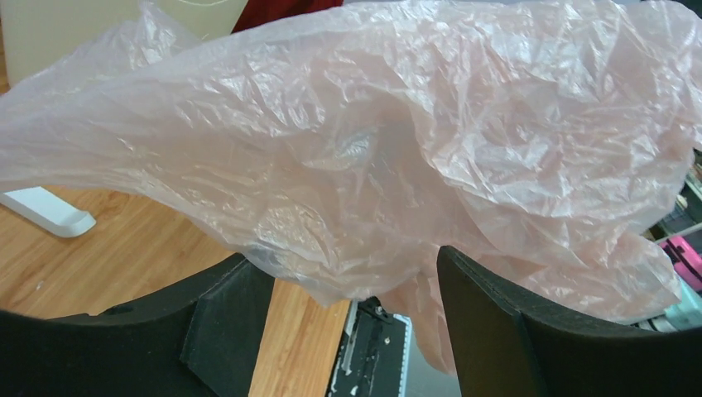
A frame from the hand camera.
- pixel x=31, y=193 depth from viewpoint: 15.1 inches
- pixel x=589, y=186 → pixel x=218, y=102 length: 6.2 inches
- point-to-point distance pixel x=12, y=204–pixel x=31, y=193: 0.8 inches
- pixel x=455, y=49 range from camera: 5.7 inches
